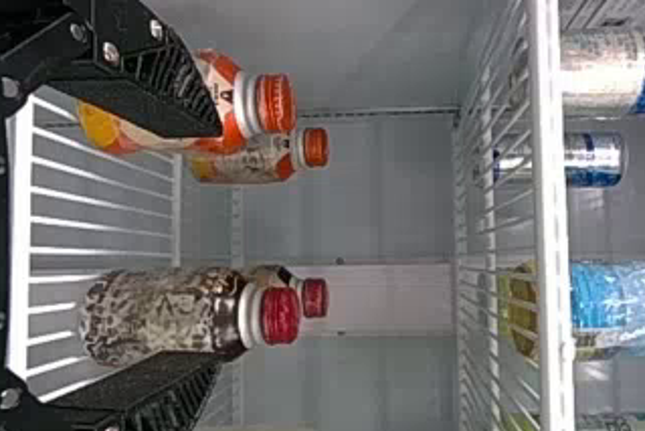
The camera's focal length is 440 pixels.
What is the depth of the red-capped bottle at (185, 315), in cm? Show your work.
True size ≈ 13.4 cm
Opposite edges: (81, 318), (297, 313)
Size in the image = √((297 - 81)² + (318 - 313)²) = 216 px
Depth = focal length × true size / size in the image = 440 × 13.4 / 216 = 27.3 cm
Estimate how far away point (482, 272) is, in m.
0.394
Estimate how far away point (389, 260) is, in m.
0.571
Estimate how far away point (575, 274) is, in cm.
26.9
